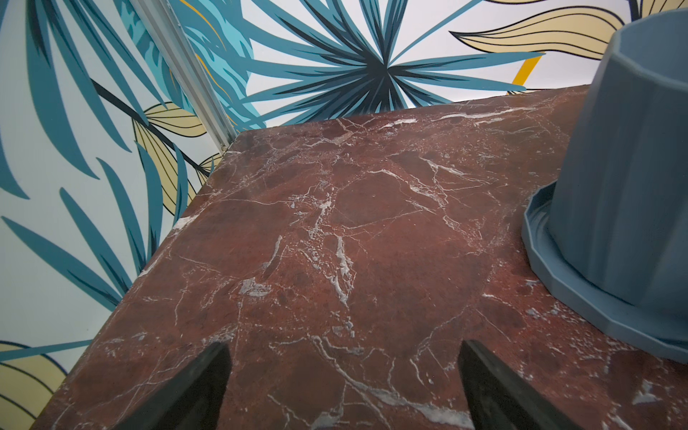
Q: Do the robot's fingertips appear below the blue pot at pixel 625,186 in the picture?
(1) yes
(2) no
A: (1)
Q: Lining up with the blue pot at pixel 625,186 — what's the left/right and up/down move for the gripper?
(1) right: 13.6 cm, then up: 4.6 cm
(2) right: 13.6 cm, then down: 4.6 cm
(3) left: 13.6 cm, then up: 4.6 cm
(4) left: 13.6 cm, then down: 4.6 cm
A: (1)
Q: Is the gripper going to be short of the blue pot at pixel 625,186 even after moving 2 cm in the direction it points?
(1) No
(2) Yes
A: (2)
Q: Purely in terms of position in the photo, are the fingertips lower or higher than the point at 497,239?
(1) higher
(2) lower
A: (2)
